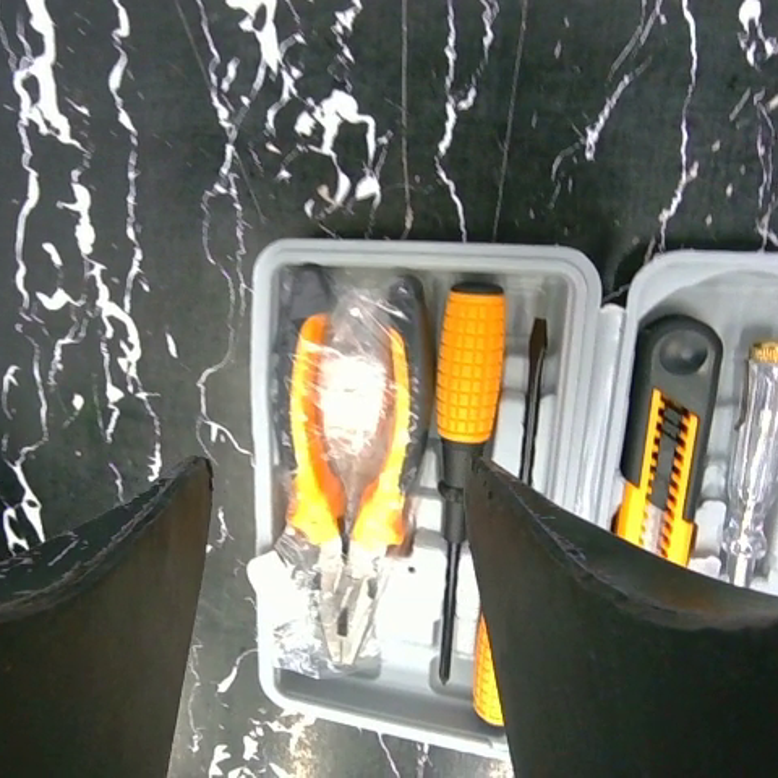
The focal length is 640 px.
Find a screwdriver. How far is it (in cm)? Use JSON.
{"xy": [475, 308], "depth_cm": 21.3}
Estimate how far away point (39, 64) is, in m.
0.26
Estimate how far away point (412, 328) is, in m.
0.22
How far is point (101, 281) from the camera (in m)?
0.28
